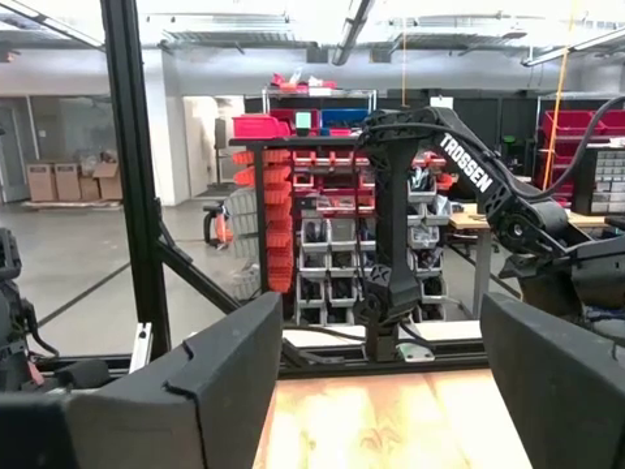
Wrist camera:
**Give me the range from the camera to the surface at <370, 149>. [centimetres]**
Maybe 59.9 cm.

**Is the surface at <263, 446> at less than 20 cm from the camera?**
no

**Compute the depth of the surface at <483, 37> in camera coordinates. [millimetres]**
About 4818 mm from the camera.

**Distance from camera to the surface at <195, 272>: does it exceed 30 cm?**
yes

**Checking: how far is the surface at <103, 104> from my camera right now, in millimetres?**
The surface at <103, 104> sits about 5368 mm away.

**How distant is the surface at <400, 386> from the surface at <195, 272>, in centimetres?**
I'd say 35.4 cm.

